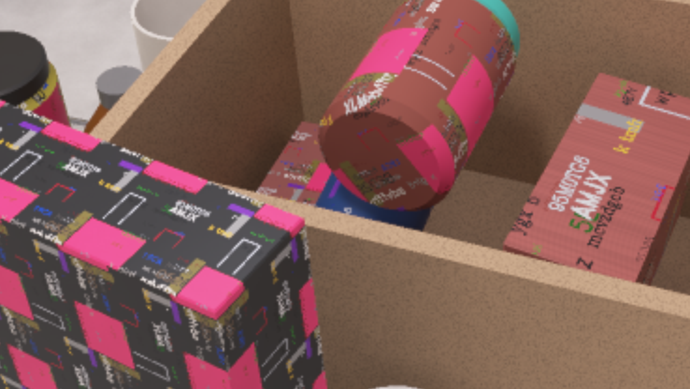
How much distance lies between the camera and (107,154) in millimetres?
524

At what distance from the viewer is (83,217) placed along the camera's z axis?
497 millimetres

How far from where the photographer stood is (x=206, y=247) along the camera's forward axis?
0.480m

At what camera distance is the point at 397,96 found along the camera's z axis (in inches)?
27.38

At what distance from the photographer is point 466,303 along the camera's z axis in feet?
2.153
